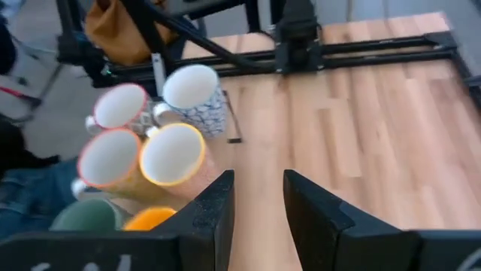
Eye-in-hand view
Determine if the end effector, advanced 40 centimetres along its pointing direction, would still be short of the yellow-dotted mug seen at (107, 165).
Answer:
no
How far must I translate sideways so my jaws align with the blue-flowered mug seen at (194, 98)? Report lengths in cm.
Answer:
left 7 centimetres
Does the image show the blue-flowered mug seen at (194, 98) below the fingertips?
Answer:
no
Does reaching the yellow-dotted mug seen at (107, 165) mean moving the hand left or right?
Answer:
left
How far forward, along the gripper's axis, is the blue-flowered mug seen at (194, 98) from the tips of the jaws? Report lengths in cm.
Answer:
24 centimetres
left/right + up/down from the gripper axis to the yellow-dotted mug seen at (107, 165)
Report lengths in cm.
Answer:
left 18 centimetres and down 9 centimetres
